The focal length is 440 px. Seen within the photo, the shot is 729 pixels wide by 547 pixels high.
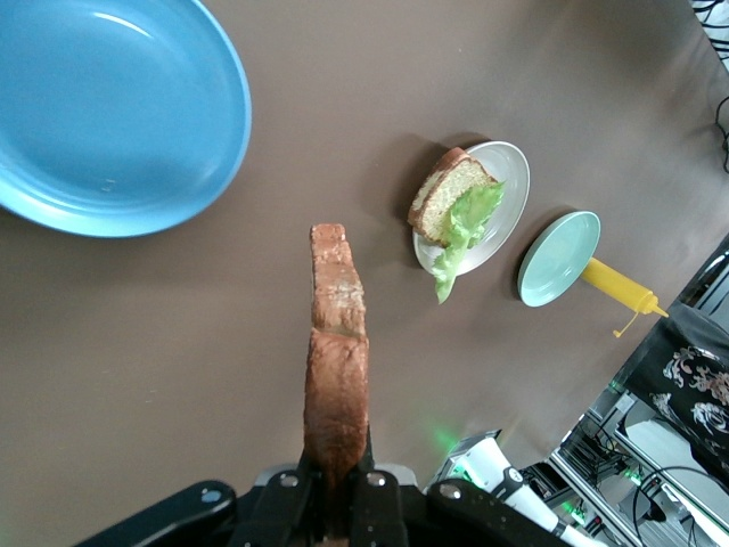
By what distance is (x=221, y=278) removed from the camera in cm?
46.4

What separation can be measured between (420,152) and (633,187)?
22.18 inches

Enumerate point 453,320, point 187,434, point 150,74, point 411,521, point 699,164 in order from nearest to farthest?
point 411,521, point 150,74, point 187,434, point 453,320, point 699,164

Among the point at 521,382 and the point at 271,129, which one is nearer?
the point at 271,129

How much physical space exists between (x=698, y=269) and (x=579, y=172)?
97.9 centimetres

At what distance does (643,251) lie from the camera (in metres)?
1.057

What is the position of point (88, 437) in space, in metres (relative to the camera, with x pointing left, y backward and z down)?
(0.309, -0.482, 0.175)

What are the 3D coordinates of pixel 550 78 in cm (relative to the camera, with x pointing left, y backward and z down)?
(-23.4, -56.3, -25.8)

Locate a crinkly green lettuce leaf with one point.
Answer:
(466, 218)

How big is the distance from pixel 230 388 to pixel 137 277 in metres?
0.207

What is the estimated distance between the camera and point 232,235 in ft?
1.455

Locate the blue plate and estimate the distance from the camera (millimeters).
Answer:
[115,115], 329 millimeters

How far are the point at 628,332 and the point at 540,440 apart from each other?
457 millimetres

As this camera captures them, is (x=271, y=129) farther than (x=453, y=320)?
No

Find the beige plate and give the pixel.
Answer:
[510,184]

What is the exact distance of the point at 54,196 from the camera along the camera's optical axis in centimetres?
33.0

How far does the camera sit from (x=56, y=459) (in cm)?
47.4

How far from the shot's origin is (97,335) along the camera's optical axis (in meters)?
0.423

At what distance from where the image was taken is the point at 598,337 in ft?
4.026

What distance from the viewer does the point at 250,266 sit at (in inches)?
18.68

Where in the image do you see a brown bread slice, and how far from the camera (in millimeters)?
(337, 342), 131 millimeters
